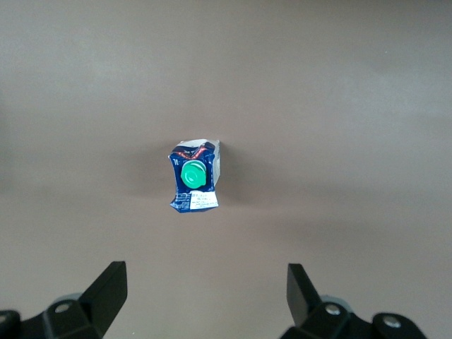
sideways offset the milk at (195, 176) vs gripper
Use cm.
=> 2.8 centimetres to the left, approximately.
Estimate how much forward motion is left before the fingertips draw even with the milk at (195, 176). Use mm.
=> Approx. 183 millimetres.
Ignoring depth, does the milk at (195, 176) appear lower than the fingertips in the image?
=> No.
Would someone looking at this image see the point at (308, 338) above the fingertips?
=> No.
